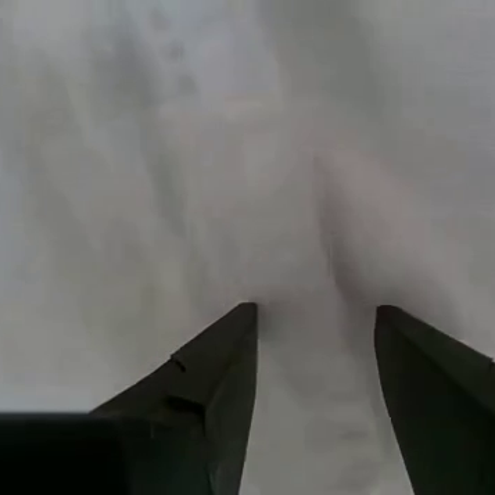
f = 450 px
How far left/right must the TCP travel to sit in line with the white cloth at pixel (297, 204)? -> Left: 0.3 cm.
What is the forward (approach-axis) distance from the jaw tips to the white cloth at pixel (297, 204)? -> 1.8 cm.
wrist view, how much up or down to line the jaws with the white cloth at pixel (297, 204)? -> Up: 2.5 cm.
